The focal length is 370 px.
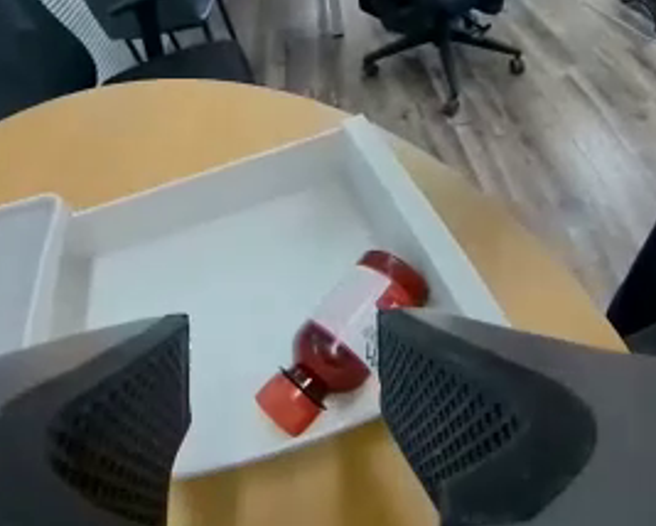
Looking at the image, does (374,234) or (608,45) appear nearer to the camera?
(374,234)

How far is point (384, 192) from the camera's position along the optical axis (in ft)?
0.695

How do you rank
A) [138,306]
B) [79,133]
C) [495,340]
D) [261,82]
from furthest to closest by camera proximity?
[261,82], [79,133], [138,306], [495,340]

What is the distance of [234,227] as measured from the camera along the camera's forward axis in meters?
0.256

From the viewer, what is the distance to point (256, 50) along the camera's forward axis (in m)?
1.461

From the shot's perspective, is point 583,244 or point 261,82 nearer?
point 583,244

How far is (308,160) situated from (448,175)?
10.9 centimetres

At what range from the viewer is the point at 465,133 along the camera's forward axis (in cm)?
113.4

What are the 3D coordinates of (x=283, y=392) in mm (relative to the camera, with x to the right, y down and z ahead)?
(-20, 64, 188)

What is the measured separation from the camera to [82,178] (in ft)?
1.046

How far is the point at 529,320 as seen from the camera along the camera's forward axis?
22.4cm

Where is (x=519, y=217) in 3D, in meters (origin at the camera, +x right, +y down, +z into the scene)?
(0.535, -0.102, 1.004)

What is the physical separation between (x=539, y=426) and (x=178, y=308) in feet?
0.710

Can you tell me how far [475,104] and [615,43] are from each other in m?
0.805

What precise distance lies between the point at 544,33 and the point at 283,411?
5.775 feet

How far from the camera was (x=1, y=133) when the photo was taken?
373 millimetres

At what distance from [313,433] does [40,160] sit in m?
0.395

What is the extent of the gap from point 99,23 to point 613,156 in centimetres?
172.2

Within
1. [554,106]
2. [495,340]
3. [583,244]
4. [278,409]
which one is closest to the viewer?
[495,340]

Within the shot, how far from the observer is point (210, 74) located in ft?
2.575

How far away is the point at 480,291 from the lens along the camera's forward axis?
0.581ft

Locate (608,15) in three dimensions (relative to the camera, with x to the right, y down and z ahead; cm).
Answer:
(137.1, -101.4, 128.1)

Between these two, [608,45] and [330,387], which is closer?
[330,387]
